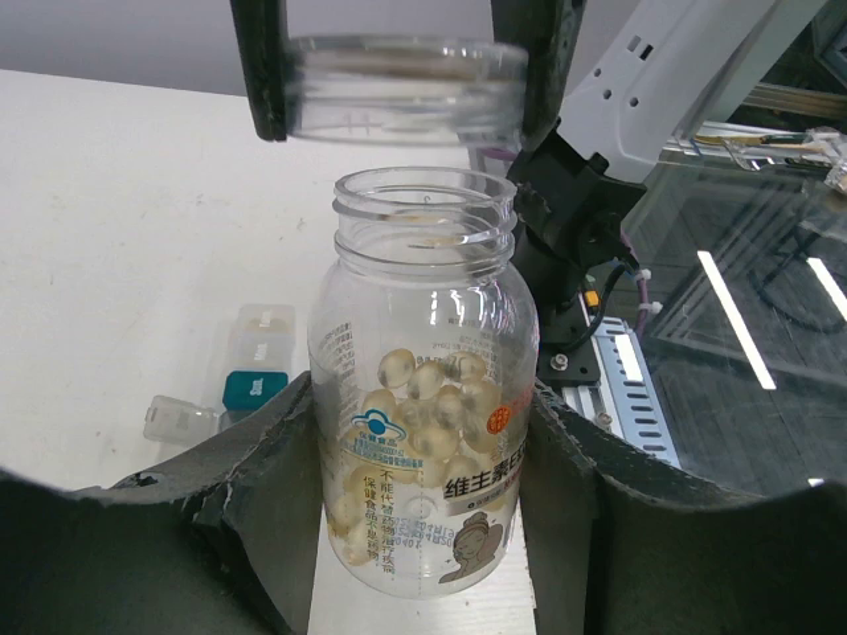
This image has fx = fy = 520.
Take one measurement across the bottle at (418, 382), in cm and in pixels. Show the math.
Physical span ≈ 4.6 cm
Edge pixels: (314, 382), (532, 382)
Apparent span = 532 - 314 = 218 px
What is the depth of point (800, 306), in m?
0.506
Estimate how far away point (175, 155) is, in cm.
50.1
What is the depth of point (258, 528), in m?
0.083
